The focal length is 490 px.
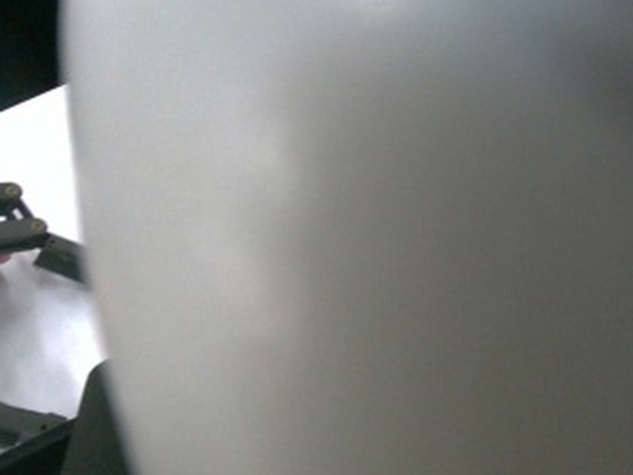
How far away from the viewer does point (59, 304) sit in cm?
28.4

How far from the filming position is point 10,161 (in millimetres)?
359

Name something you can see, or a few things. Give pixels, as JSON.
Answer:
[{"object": "bottle wall", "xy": [458, 250]}]

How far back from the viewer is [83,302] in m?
0.284

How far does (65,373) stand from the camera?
0.258 meters

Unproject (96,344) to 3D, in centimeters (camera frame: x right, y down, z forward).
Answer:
(-11.7, 5.8, 26.7)

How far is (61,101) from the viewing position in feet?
1.306

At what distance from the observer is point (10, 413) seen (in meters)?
0.212

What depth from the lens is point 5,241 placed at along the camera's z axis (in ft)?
0.818

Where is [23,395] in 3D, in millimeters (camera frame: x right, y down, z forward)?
(-147, 80, 252)

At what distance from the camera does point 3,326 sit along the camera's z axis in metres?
0.277
